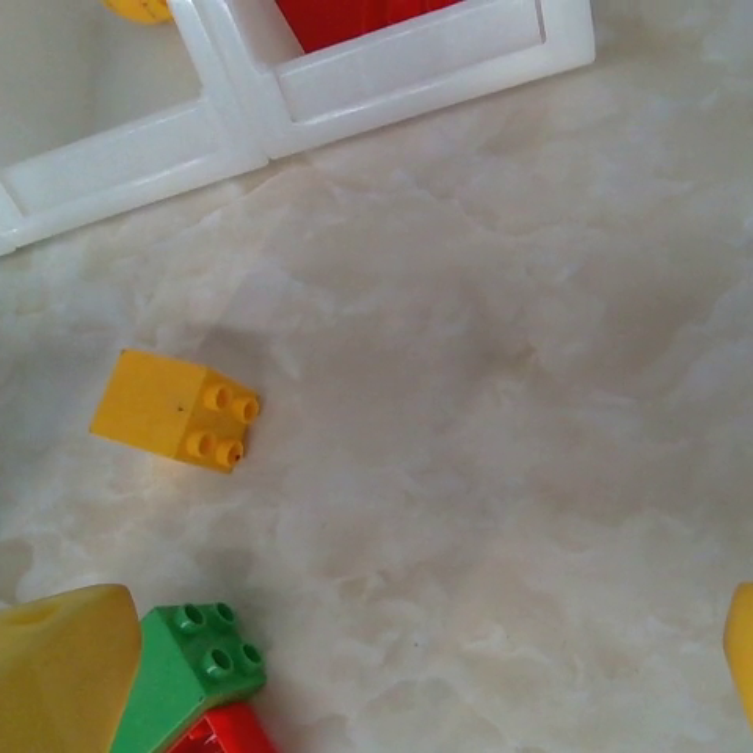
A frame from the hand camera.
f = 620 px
Operator: What's the actual width across the yellow lego located at (171,408)?
Robot: 1.2 in.
Operator: How long would the yellow lego located at (171,408) be if I held it up to a ruler?
Robot: 1.9 in.
Operator: Find the depth of the green lego located at (196,667).
Robot: 6.8 in.
